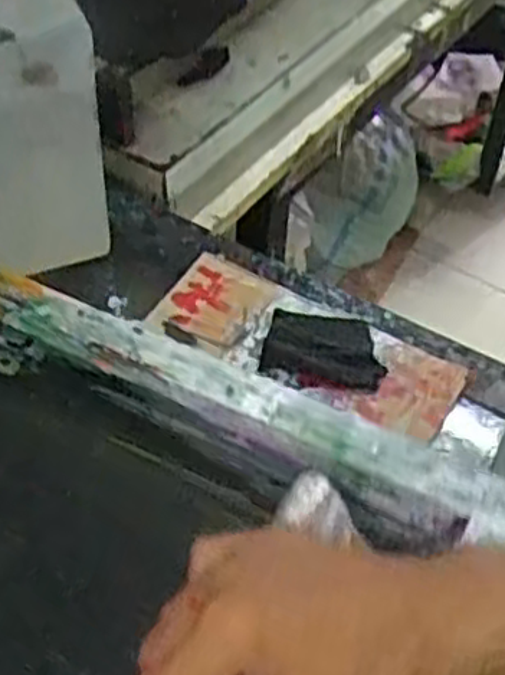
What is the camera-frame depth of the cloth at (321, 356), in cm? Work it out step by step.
Edge pixels: (260, 353), (385, 370)
True size across the view ≈ 8.9 cm
Size in the image = sqrt((385 - 260)^2 + (370 - 353)^2) = 126 px
Focal length ≈ 920 px
Distance = focal length * true size / size in the image = 920 * 8.9 / 126 = 65.0 cm
